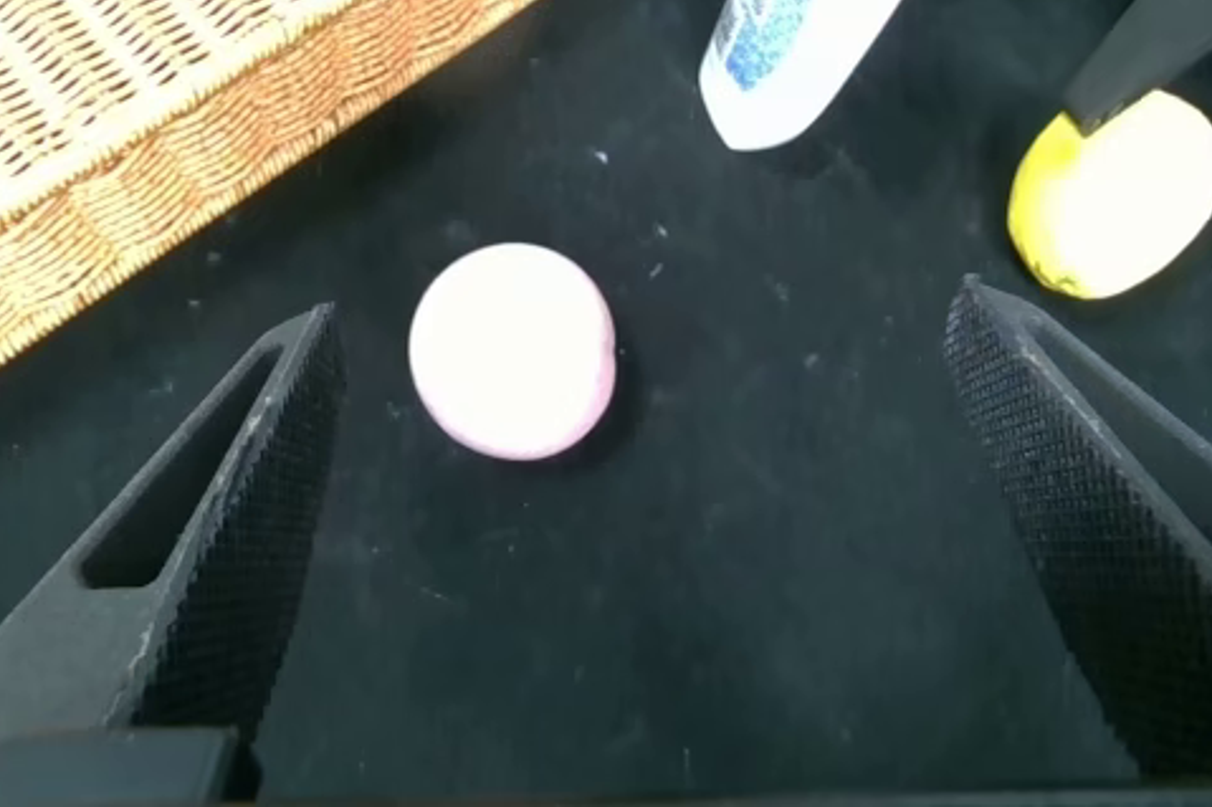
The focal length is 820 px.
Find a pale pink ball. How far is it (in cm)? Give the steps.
Position in the image: (512, 337)
Opposite edges: (512, 244), (512, 459)
Size in the image = 459 − 244 = 215 px
Physical size ≈ 6.7 cm
Depth = focal length × physical size / size in the image = 820 × 6.7 / 215 = 25.6 cm
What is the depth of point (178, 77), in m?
0.236
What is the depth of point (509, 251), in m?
0.257
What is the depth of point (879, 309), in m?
0.309
